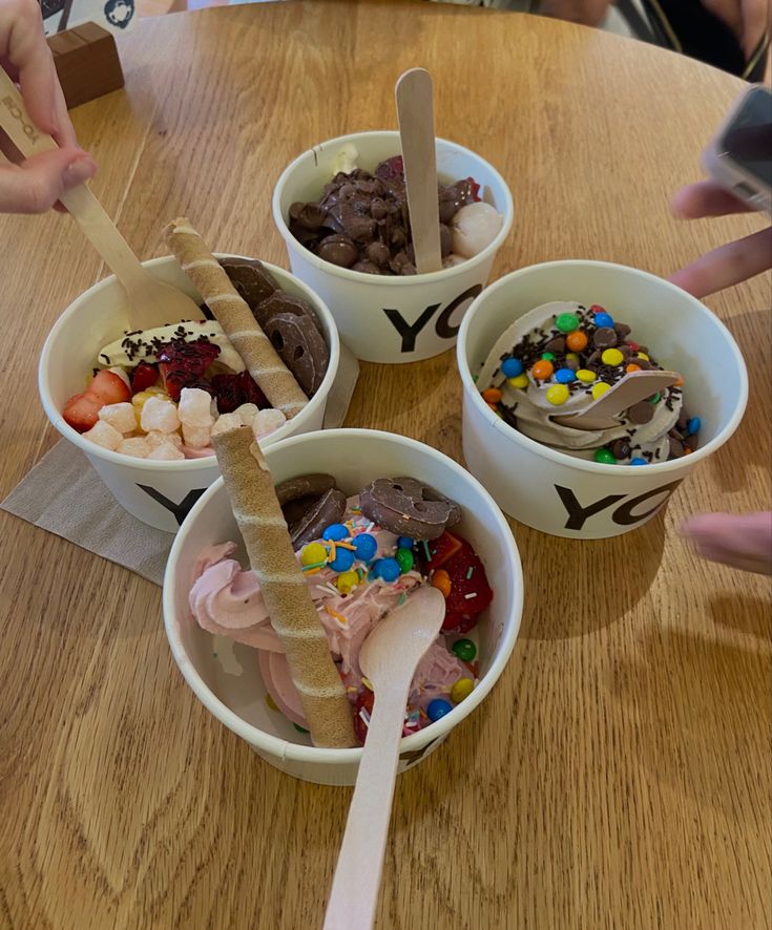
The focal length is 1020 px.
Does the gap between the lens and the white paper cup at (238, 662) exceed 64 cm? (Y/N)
N

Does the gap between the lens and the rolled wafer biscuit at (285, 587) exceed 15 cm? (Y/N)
Y

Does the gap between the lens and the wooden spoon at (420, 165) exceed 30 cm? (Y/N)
Y

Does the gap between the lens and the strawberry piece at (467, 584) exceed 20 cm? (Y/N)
Y

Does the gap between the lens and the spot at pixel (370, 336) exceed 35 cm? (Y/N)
Y

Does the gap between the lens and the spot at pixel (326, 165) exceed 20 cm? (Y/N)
Y

